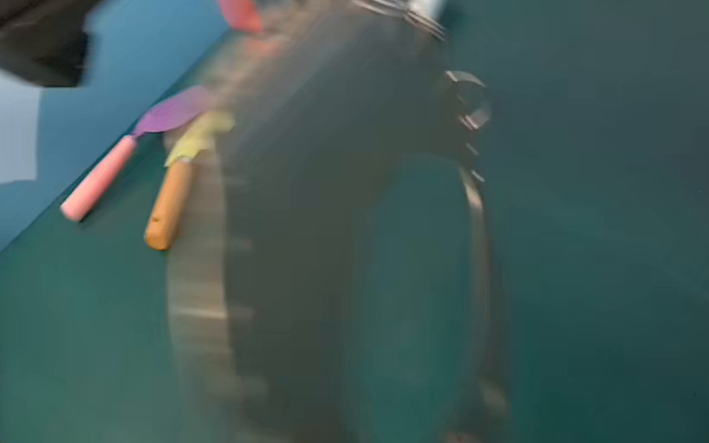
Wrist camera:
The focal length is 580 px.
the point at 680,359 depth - 29.0 cm
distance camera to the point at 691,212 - 32.7 cm
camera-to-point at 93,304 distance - 48.1 cm
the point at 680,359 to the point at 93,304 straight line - 40.1 cm
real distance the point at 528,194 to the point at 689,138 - 8.0 cm
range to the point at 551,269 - 33.7 cm
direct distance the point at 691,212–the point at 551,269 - 6.5 cm
